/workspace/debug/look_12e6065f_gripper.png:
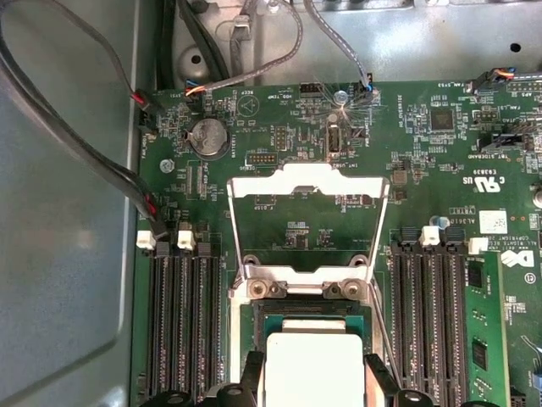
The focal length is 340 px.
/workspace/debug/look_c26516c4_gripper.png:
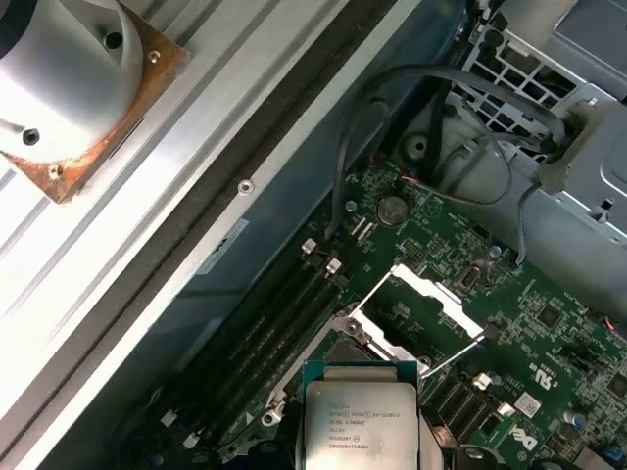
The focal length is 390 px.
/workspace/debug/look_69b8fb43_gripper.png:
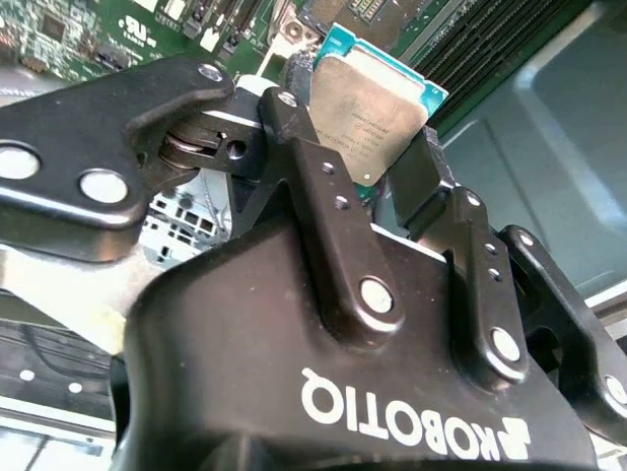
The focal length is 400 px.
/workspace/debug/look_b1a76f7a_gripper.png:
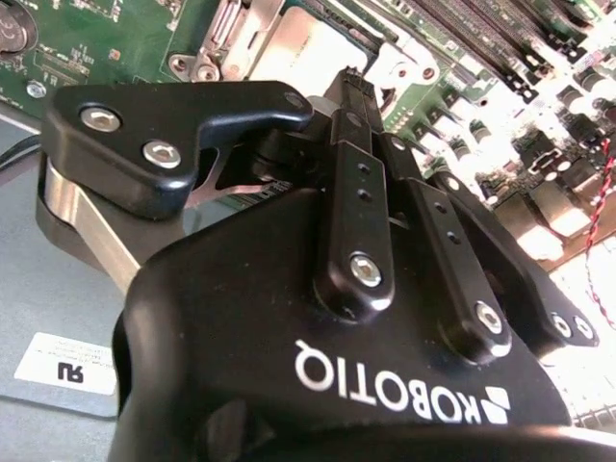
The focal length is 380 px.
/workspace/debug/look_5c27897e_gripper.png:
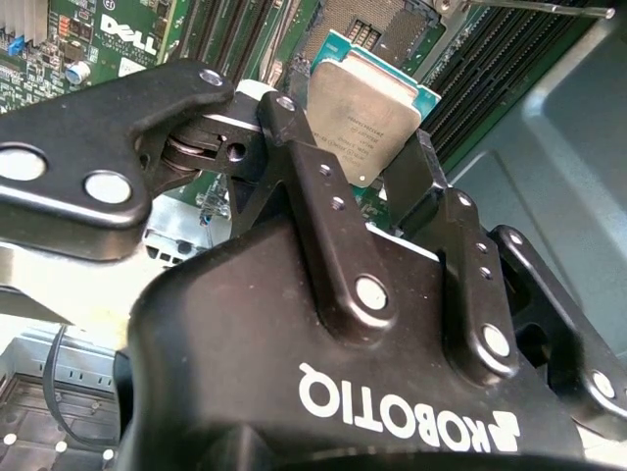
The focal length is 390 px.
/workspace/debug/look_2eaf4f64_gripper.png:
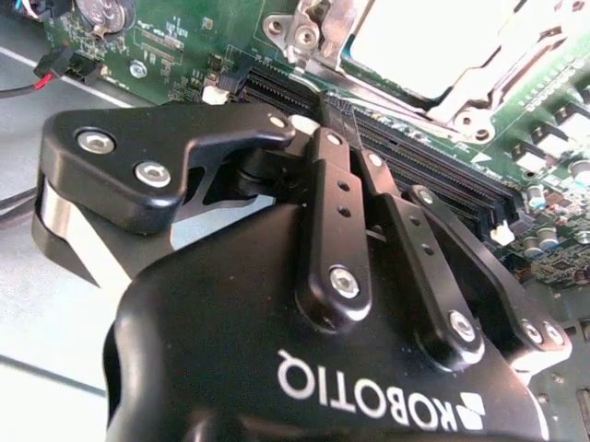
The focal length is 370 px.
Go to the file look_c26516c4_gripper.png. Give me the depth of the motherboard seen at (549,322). It's 10.0 inches away.
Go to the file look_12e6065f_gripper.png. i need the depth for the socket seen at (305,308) Maybe 6.0 inches.
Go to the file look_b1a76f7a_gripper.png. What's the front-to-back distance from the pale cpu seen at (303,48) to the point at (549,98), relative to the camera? Just about 0.9 inches.
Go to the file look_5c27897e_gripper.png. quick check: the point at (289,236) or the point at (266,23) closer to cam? The point at (289,236) is the nearer one.
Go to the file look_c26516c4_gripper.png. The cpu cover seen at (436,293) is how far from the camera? Somewhere near 10.2 inches.
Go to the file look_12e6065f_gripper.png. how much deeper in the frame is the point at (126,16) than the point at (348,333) Around 1.2 inches, I think.
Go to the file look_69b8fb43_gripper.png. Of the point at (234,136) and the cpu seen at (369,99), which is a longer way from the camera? The cpu seen at (369,99) is deeper.
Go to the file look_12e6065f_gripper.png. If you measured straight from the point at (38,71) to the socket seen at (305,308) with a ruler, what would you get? They're about 5.5 inches apart.
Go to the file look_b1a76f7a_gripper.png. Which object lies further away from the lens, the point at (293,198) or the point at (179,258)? The point at (293,198) is further.
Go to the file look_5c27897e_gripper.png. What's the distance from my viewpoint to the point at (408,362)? It's 2.9 inches away.
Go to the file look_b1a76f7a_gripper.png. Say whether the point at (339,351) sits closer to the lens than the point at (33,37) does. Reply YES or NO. YES.
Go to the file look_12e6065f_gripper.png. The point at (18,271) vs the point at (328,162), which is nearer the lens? That would be the point at (18,271).
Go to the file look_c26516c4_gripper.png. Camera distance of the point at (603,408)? I'd say 9.8 inches.
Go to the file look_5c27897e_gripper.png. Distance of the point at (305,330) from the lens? Roughly 2.7 inches.
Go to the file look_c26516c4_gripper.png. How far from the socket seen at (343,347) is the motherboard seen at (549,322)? Looks like 5.4 inches.
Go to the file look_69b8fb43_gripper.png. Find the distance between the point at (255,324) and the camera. The point at (255,324) sits about 2.5 inches away.
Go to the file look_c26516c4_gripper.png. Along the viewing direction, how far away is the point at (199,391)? About 10.3 inches from the camera.
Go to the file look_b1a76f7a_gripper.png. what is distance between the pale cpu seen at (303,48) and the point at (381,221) Just about 3.5 inches.
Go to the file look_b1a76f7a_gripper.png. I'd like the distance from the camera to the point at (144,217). Roughly 3.3 inches from the viewpoint.
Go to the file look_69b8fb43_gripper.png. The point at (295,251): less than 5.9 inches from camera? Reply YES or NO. YES.
